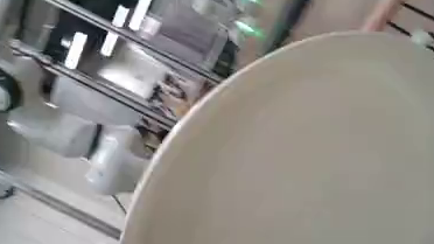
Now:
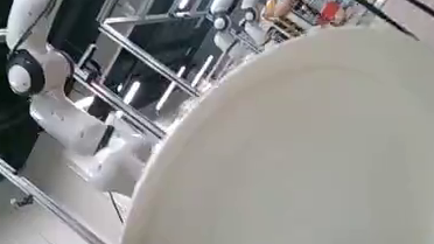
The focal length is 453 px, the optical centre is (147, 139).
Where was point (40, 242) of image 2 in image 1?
[17, 213]
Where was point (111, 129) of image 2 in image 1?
[99, 127]
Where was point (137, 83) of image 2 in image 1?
[82, 36]
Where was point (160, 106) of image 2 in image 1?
[108, 53]
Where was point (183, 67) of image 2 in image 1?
[125, 9]
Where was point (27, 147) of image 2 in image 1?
out of view
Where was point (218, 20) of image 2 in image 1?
out of view
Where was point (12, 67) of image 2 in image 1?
out of view
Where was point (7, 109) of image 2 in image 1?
out of view
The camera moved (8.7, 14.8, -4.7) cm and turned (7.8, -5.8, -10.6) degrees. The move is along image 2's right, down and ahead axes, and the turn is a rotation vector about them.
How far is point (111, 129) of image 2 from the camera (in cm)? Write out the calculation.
Same point in image 1: (99, 127)
Lens distortion: small
With the camera's turn undone = (99, 127) rotated by (-7.8, 5.8, 10.6) degrees = (142, 184)
Shift in y = 184 - 129 = 55 px
Pixels from centre = 184 - 139 = 45 px
Depth = (focal length * move down - pixels from centre * move ahead) / shift = (453 * 14.8 - 45 * (-4.7)) / 55 = (6704.4 - (-211.5)) / 55 = 6915.9 / 55 = 125.7 cm
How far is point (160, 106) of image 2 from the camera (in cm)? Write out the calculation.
Same point in image 1: (108, 53)
Lens distortion: small
With the camera's turn undone = (108, 53) rotated by (-7.8, 5.8, 10.6) degrees = (165, 114)
Shift in y = 114 - 106 = 8 px, too small to triangulate
Depth by eye ≈ 773.2 cm
